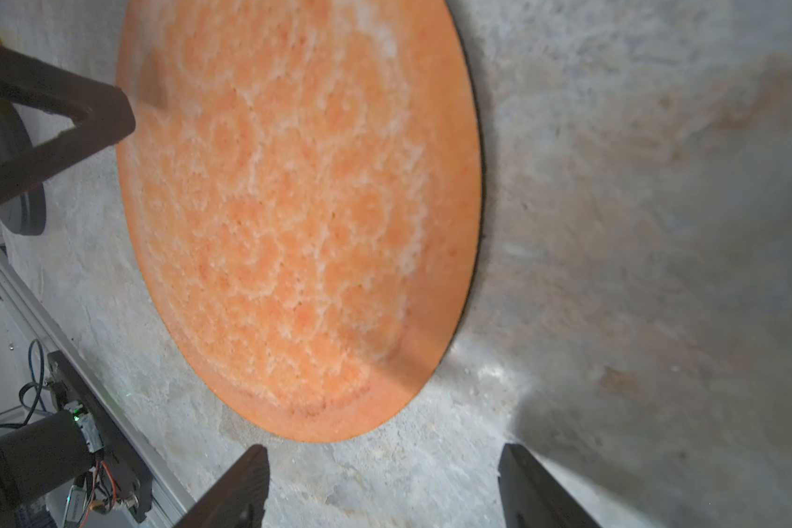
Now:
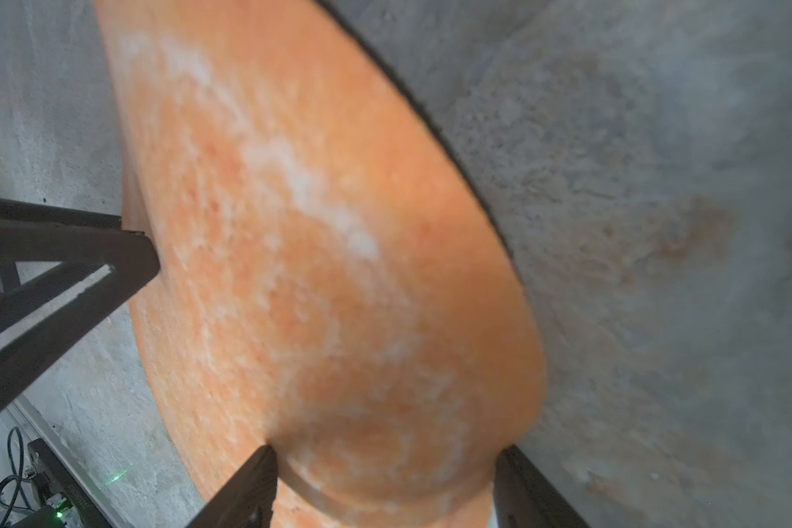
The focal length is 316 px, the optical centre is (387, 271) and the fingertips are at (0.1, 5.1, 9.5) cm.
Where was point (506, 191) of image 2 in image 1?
[558, 63]
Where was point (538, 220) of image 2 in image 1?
[589, 94]
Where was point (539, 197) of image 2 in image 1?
[594, 67]
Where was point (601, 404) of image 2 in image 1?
[629, 295]
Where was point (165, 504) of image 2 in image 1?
[175, 413]
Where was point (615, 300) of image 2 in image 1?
[661, 180]
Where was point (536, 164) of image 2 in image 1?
[596, 29]
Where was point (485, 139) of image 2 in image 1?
[543, 3]
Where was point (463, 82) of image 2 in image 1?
out of view
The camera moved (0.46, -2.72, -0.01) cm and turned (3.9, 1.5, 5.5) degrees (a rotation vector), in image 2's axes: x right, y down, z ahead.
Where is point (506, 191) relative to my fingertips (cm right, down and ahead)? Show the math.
Match in image 1: (558, 63)
Lens distortion: small
Without the rotation = (558, 63) rotated by (-3.9, -1.5, -5.5) degrees = (522, 81)
Parallax in y = 81 - 191 = -110 px
Pixels from centre = 81 - 271 = -190 px
Depth = (focal length * move down - pixels from centre * move ahead) / parallax = (316 * (-2.72) - (-190) * (-0.01)) / (-110) = (-859.52 - 1.9) / (-110) = -861.42 / (-110) = 7.8 cm
Right of the camera ~ 3.0 cm
Down from the camera ~ -1.8 cm
From the fingertips = (right, down, depth) - fingertips = (3.0, -1.8, 7.8) - (0.1, 5.1, 9.5) = (2.9, -6.9, -1.7) cm
If I closed now, would that point be between the fingertips? no
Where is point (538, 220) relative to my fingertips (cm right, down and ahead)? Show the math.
Match in image 1: (589, 94)
Lens distortion: small
Without the rotation = (589, 94) rotated by (-3.9, -1.5, -5.5) degrees = (555, 107)
Parallax in y = 107 - 220 = -113 px
Pixels from centre = 107 - 271 = -164 px
Depth = (focal length * move down - pixels from centre * move ahead) / parallax = (316 * (-2.72) - (-164) * (-0.01)) / (-113) = (-859.52 - 1.64) / (-113) = -861.16 / (-113) = 7.6 cm
Right of the camera = (x - centre x) * depth / focal length = (538 - 387) * 7.6 / 316 = 3.6 cm
Down from the camera = (y - centre y) * depth / focal length = (220 - 271) * 7.6 / 316 = -1.2 cm
From the fingertips = (right, down, depth) - fingertips = (3.6, -1.2, 7.6) - (0.1, 5.1, 9.5) = (3.5, -6.3, -1.9) cm
If I closed now, would that point be between the fingertips? no
